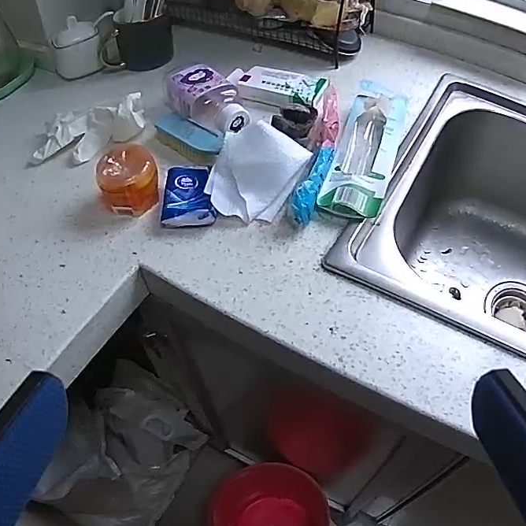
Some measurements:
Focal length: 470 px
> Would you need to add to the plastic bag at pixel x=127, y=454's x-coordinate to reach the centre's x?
yes
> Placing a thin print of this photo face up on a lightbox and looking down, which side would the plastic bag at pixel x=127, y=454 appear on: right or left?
left
